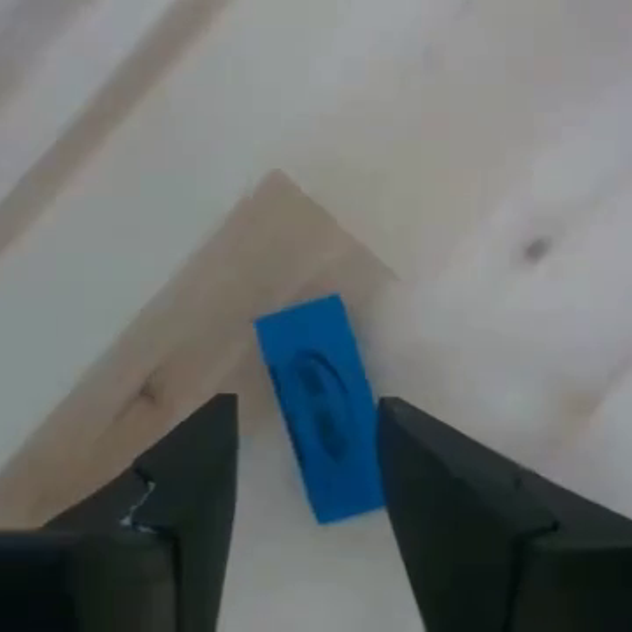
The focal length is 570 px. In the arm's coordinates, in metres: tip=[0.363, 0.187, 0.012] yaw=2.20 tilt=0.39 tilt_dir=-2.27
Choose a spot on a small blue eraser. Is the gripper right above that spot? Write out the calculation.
Small blue eraser: at (322, 408)
Going straight down, the gripper lands at: (309, 405)
Offset right in the image ≈ 0.002 m
Offset up in the image ≈ 0.000 m
Image right, in the arm's axes = (cos(yaw), sin(yaw)) = (cos(2.20), sin(2.20)) = (-0.589, 0.808)
Image up, in the arm's axes = (-sin(yaw), cos(yaw)) = (-0.808, -0.589)
Move = offset right × image right + offset up × image up = 0.002 × (-0.589, 0.808) + 0.000 × (-0.808, -0.589) = (-0.001, 0.002) m
Target = tip + move = (0.363, 0.187) + (-0.001, 0.002) = (0.362, 0.189) m
Distance to move = √((-0.001)² + 0.002²) = 0.002 m
Lined up (within 0.02 m)? 0.002 < 0.02, so yes
